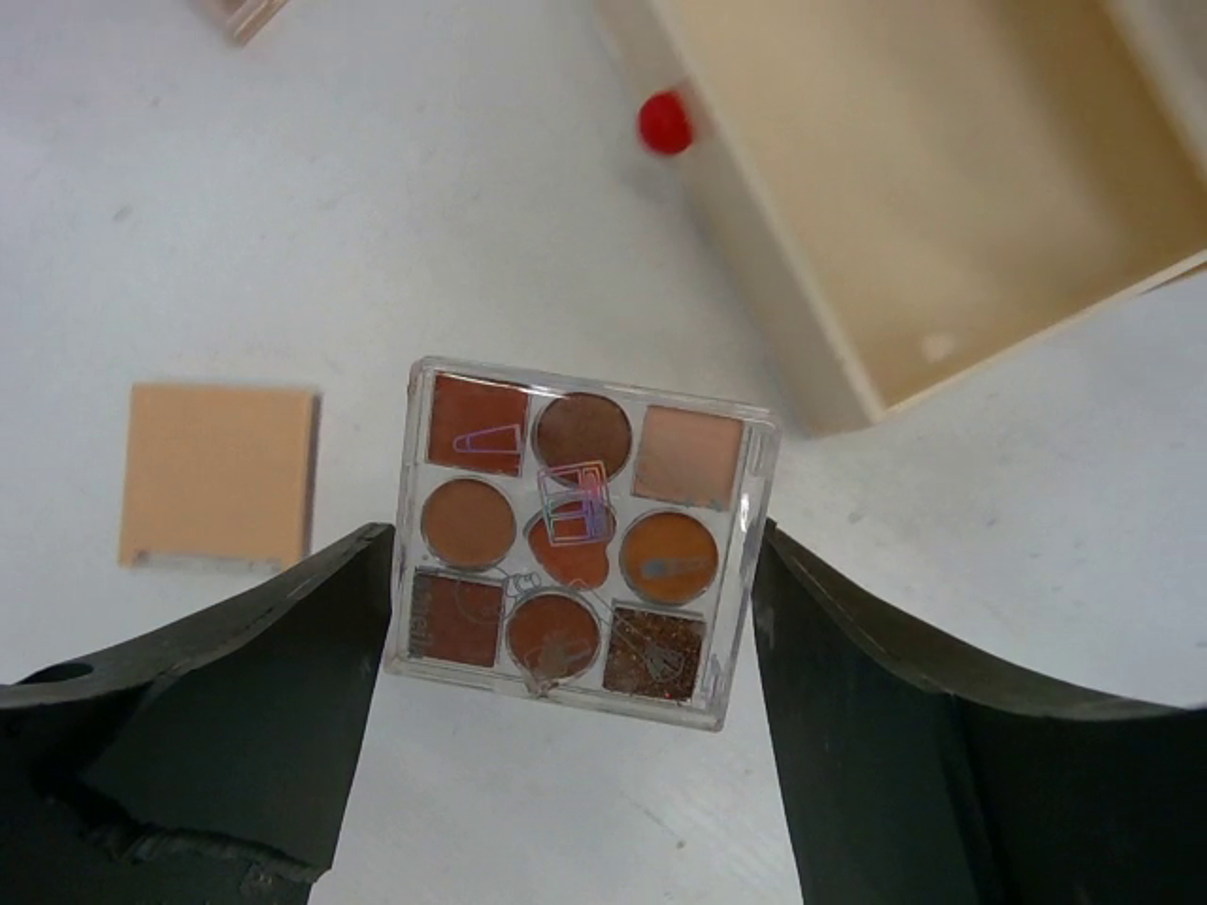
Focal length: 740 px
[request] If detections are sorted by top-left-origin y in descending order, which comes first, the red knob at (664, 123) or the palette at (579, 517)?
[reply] The palette.
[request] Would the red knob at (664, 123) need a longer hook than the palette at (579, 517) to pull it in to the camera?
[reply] Yes.
